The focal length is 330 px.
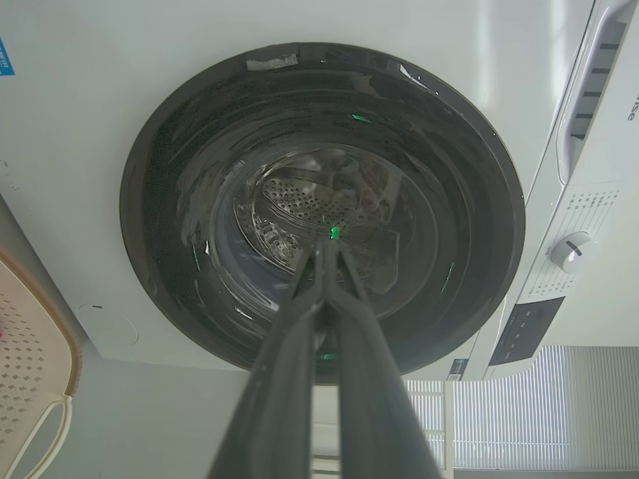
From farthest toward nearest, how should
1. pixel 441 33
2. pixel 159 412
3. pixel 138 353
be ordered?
pixel 159 412
pixel 138 353
pixel 441 33

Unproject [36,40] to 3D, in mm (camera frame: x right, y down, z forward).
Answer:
(-305, -214, 339)

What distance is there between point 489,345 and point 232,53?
23.04 inches

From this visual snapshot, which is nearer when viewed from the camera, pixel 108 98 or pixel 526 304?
pixel 108 98

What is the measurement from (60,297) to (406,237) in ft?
2.003

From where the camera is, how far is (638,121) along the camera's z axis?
1.064ft

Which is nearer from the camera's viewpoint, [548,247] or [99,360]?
[548,247]

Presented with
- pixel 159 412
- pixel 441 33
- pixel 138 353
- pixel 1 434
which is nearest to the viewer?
pixel 441 33

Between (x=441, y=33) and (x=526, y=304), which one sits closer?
(x=441, y=33)

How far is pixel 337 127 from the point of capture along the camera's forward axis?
0.341 meters

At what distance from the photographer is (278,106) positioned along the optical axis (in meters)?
0.324

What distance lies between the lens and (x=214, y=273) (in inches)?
19.01

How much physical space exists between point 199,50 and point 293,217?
0.240 metres

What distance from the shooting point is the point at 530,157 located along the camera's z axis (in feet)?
1.167

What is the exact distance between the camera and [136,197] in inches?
15.71

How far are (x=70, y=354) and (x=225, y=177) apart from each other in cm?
33.3

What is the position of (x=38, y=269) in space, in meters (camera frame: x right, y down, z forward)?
(-0.469, 0.051, 0.551)

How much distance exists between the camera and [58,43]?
0.338m

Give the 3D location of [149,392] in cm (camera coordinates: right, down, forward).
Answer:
(-45.5, 40.9, 89.1)

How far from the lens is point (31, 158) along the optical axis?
425 mm

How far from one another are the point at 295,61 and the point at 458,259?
30.3 cm

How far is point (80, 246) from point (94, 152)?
0.178 m

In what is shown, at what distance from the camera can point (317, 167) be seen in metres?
0.423
